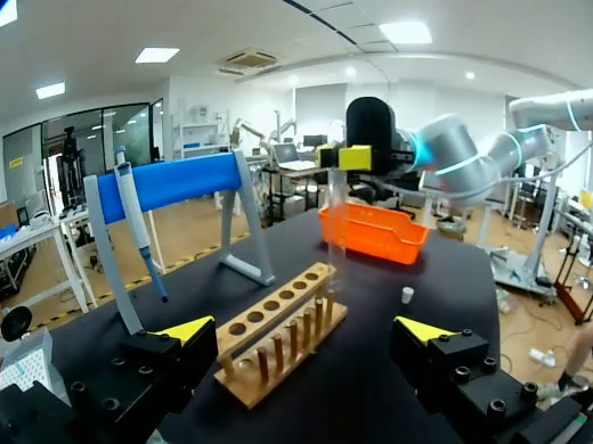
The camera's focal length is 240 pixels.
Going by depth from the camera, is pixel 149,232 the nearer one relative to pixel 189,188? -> no
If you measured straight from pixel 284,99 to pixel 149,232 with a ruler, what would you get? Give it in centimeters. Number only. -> 496
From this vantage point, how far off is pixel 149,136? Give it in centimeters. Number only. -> 481
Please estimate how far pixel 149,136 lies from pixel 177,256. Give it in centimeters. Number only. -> 429
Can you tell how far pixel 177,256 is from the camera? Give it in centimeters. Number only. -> 218
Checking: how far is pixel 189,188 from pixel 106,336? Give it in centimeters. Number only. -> 32
